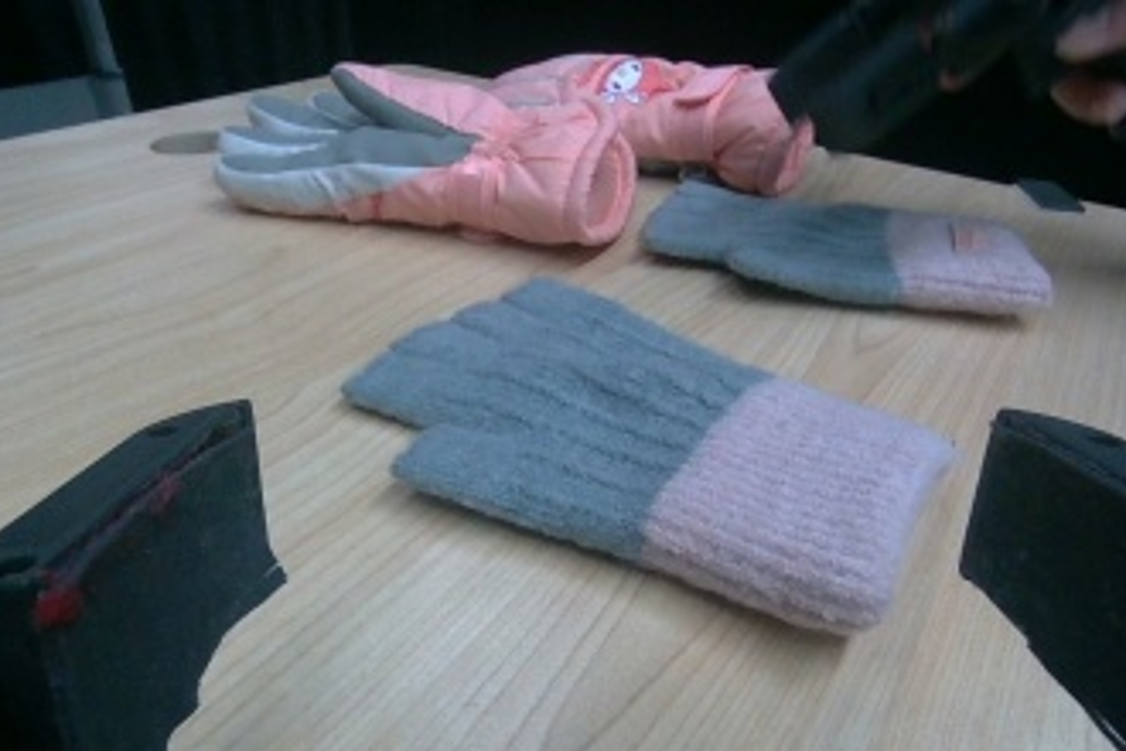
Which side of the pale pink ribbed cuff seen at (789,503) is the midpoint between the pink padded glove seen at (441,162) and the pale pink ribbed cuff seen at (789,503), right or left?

left

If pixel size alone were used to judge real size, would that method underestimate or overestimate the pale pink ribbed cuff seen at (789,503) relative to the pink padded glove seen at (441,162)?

overestimate

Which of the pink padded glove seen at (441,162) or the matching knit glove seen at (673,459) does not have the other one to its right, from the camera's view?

the matching knit glove

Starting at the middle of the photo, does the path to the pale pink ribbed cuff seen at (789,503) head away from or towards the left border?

away from

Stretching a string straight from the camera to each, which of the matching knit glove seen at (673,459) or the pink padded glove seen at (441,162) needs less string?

the matching knit glove

